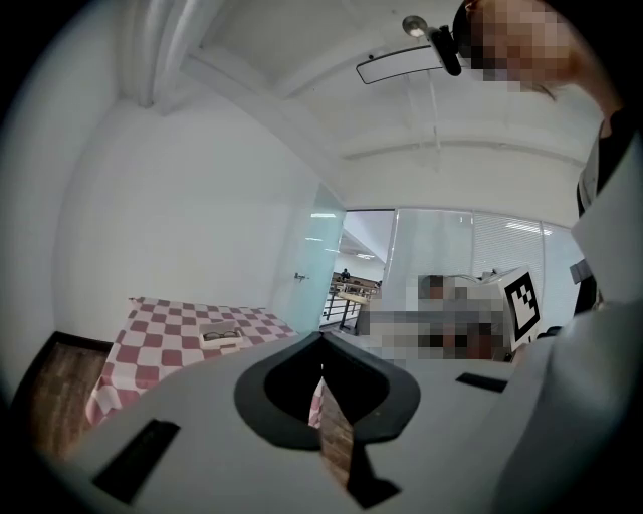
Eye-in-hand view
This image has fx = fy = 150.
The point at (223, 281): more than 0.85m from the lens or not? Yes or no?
yes

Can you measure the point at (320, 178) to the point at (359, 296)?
The direct distance between the point at (320, 178) and the point at (359, 296) works out to 2.36m.

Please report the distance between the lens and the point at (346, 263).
The point at (346, 263) sits 4.09m from the camera.

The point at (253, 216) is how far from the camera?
In camera coordinates, the point at (253, 216) has a depth of 1.47m.

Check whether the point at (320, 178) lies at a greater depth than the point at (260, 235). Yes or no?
yes

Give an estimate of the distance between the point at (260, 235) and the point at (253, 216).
In the real scene, the point at (260, 235) and the point at (253, 216) are separated by 0.22m, point to point.

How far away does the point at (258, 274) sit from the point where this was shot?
As far as I can tell, the point at (258, 274) is 1.60m from the camera.

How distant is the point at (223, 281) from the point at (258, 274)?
The point at (258, 274) and the point at (223, 281) sit about 0.39m from each other.

